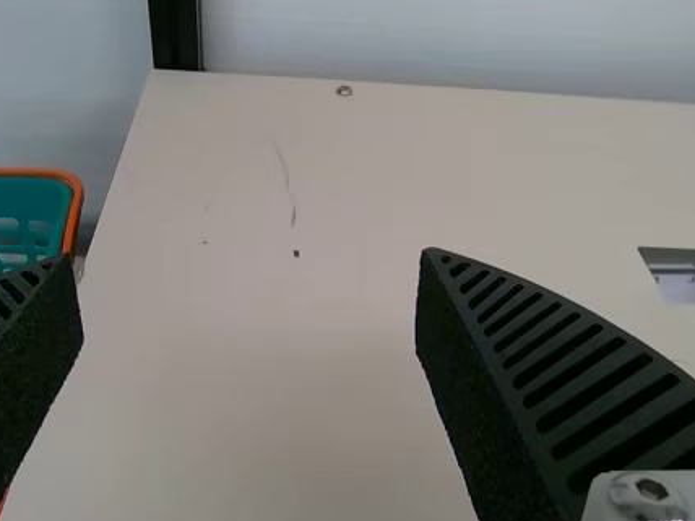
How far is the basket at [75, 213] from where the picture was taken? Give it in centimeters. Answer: Approx. 42.9 cm
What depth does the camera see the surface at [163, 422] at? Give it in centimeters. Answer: Approx. 30.5 cm
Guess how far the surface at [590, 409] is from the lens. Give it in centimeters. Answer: Approx. 8.7 cm
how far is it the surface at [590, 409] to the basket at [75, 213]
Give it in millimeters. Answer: Approx. 412 mm
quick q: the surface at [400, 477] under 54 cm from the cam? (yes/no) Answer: Yes
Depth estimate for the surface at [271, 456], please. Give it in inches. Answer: Approx. 11.9 in
